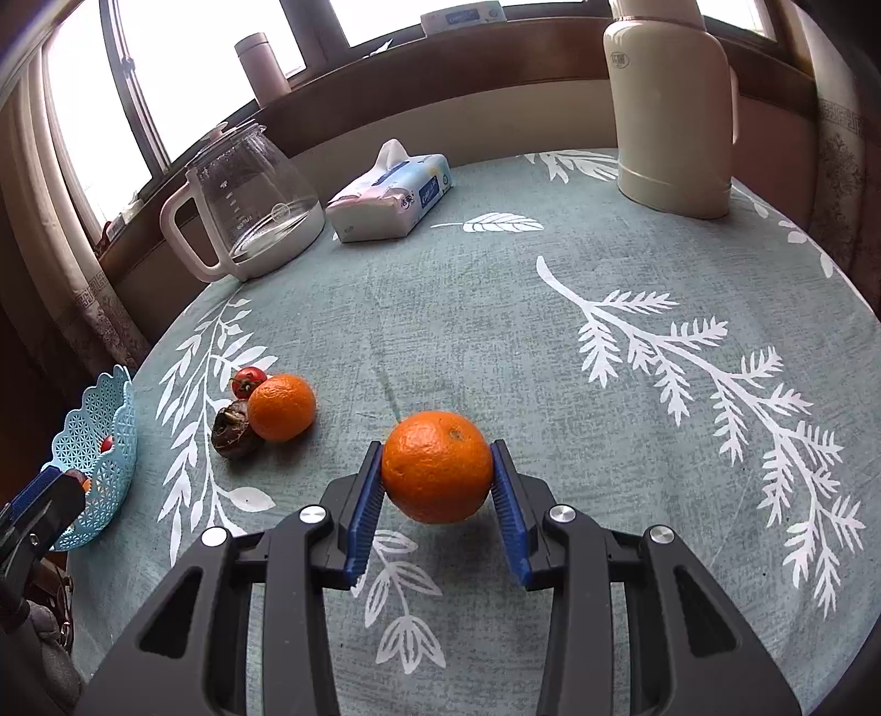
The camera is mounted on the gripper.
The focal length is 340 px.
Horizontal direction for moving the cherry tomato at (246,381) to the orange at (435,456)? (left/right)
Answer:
Right.
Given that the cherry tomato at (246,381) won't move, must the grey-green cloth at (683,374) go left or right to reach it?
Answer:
Left.
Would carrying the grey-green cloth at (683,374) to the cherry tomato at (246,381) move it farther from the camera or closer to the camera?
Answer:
Farther.
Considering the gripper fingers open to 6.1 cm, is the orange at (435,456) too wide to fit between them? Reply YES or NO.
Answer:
NO.
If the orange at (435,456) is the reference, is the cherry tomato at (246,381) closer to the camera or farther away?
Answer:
Farther.
